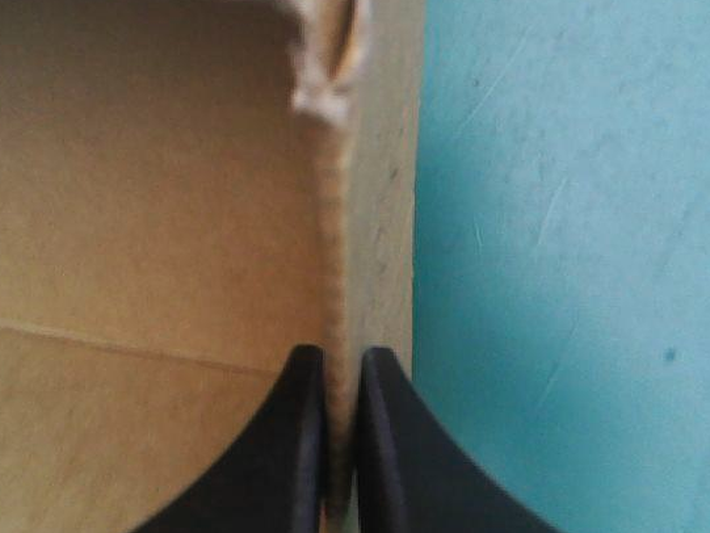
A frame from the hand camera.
Of the surface at <208, 517> and the surface at <508, 184>, nearest the camera position is the surface at <208, 517>.
Of the surface at <662, 12> and the surface at <169, 529>, the more remote from the camera is the surface at <662, 12>.
From the lens, the surface at <449, 359> is about 0.236 m away.
Between the surface at <184, 495> and the surface at <431, 205>, the more distant from the lens is the surface at <431, 205>.
The real-world distance between the surface at <208, 517> and the surface at <449, 359> is approximately 0.174 m.
